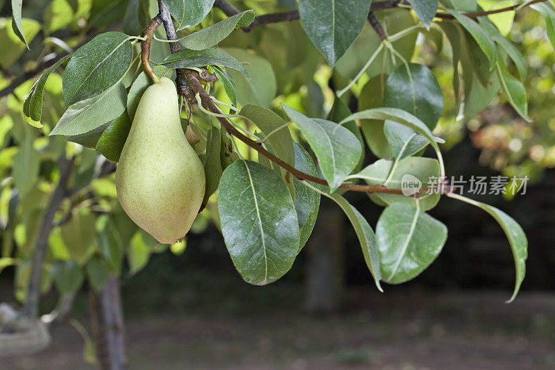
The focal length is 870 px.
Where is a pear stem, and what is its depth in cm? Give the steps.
Position in the image: (147, 46)
Edges: (152, 18), (152, 81)
Span in the image = 81 - 18 = 63 px
Real span ≈ 4.3 cm
Depth = focal length * real span / span in the image = 870 * 4.3 / 63 = 59.4 cm
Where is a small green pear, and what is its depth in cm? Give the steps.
Position in the image: (160, 167)
Edges: (155, 84), (164, 242)
Span in the image = sqrt((164 - 155)^2 + (242 - 84)^2) = 158 px
Real span ≈ 10.5 cm
Depth = focal length * real span / span in the image = 870 * 10.5 / 158 = 57.8 cm
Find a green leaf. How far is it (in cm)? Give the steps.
Position in the image: (258, 221)
Edges: (244, 160), (272, 281)
Span in the image = sqrt((272 - 244)^2 + (281 - 160)^2) = 124 px
Real span ≈ 8.3 cm
Depth = focal length * real span / span in the image = 870 * 8.3 / 124 = 58.2 cm
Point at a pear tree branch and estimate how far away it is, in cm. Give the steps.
Position in the image: (237, 133)
Edges: (143, 50), (402, 194)
Span in the image = sqrt((402 - 143)^2 + (194 - 50)^2) = 296 px
Real span ≈ 20.1 cm
Depth = focal length * real span / span in the image = 870 * 20.1 / 296 = 59.1 cm
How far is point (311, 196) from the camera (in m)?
0.628
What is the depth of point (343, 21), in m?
0.695
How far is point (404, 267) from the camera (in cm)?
57.4
